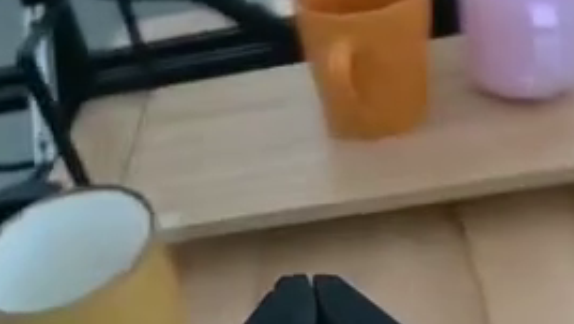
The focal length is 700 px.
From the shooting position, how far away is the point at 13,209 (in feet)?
1.881

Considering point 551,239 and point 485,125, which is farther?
point 485,125

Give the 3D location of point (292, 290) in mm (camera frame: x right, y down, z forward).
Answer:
(1, 18, 98)

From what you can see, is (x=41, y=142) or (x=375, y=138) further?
(x=41, y=142)

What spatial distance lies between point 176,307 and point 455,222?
0.204 m

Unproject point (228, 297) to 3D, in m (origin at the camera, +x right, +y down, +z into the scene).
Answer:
(-0.039, 0.088, 0.448)

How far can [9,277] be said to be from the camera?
33.0 cm

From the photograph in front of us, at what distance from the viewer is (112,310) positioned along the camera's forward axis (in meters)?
0.311

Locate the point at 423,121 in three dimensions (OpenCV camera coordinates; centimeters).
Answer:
(9.4, -2.8, 49.1)

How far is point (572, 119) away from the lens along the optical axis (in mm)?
463

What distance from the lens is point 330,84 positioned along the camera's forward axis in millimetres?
447

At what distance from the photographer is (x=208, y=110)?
0.559 meters

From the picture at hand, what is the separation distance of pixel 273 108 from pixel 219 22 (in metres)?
0.241

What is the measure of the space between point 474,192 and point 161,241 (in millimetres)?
200

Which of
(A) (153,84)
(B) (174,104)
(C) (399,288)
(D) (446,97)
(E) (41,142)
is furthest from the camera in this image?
(A) (153,84)

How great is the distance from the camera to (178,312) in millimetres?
364

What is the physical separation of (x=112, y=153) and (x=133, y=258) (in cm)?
27.6

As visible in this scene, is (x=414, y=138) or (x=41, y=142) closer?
(x=414, y=138)

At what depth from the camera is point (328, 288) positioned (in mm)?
100

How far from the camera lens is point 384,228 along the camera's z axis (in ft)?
1.560

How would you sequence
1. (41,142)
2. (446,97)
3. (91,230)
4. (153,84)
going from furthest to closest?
(153,84)
(41,142)
(446,97)
(91,230)

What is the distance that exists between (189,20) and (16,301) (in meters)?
0.504

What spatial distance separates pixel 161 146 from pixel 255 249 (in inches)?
4.49
